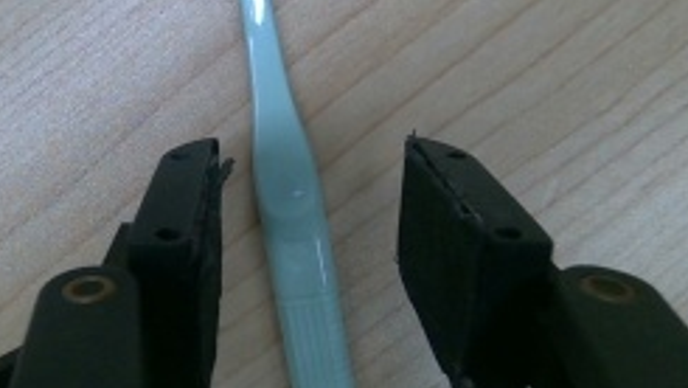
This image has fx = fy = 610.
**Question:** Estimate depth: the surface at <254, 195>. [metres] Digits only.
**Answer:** 0.123

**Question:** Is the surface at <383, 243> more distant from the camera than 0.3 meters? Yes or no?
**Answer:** No.

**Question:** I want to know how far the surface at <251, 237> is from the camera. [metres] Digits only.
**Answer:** 0.125

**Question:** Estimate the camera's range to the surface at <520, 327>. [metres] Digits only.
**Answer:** 0.079

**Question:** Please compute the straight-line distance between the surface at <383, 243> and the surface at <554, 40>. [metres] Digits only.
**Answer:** 0.052

